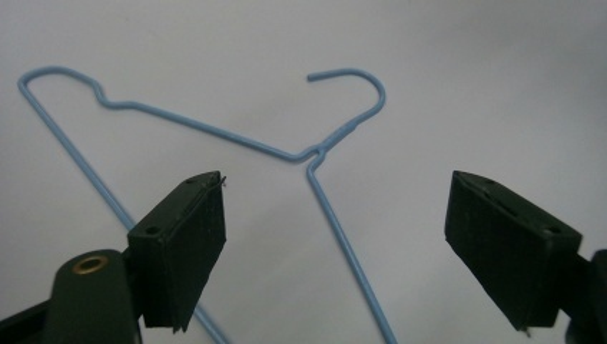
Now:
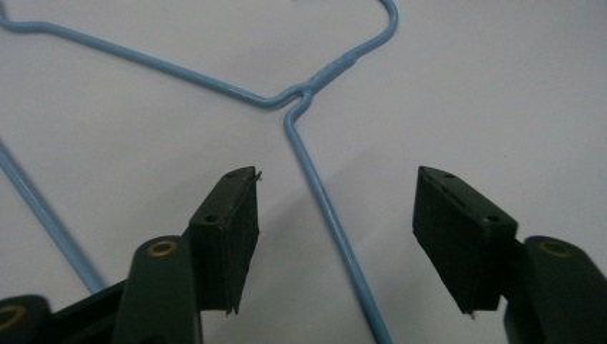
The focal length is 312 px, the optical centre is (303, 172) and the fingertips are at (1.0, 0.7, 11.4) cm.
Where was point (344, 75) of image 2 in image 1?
[347, 138]
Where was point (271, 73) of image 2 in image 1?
[295, 137]
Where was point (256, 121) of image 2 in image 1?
[285, 171]
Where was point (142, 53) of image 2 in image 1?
[203, 123]
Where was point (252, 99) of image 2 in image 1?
[282, 155]
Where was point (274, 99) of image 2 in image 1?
[298, 155]
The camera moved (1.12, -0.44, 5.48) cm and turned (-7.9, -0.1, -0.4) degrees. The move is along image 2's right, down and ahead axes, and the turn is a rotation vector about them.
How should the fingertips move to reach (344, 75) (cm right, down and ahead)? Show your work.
Same point in image 1: (347, 138)
Lens distortion: small
Without the rotation = (347, 138) rotated by (7.9, 0.1, 0.4) degrees = (349, 94)
Shift in y = 94 - 75 = 19 px
Pixels from centre = 94 - 172 = -78 px
Depth = (focal length * move down - pixels from centre * move ahead) / shift = (312 * (-0.44) - (-78) * 5.48) / 19 = (-137.28 - (-427.44)) / 19 = 290.16 / 19 = 15.3 cm
Right of the camera = (x - centre x) * depth / focal length = (344 - 303) * 15.3 / 312 = 2.0 cm
Down from the camera = (y - centre y) * depth / focal length = (75 - 172) * 15.3 / 312 = -4.8 cm
Offset = (right, down, depth) - fingertips = (2.0, -4.8, 15.3) - (1.0, 0.7, 11.4) = (1.0, -5.5, 3.9) cm
Would closing now pinch that exact spot? no
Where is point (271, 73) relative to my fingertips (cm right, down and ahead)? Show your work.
Same point in image 1: (295, 137)
Lens distortion: small
Without the rotation = (295, 137) rotated by (7.9, 0.1, 0.4) degrees = (296, 92)
Shift in x = 296 - 271 = 25 px
Pixels from centre = 296 - 303 = -7 px
Depth = (focal length * move right - pixels from centre * move ahead) / shift = (312 * 1.12 - (-7) * 5.48) / 25 = (349.44 - (-38.36)) / 25 = 387.8 / 25 = 15.5 cm
Right of the camera = (x - centre x) * depth / focal length = (271 - 303) * 15.5 / 312 = -1.6 cm
Down from the camera = (y - centre y) * depth / focal length = (73 - 172) * 15.5 / 312 = -4.9 cm
Offset = (right, down, depth) - fingertips = (-1.6, -4.9, 15.5) - (1.0, 0.7, 11.4) = (-2.6, -5.6, 4.1) cm
Would closing now pinch that exact spot? no
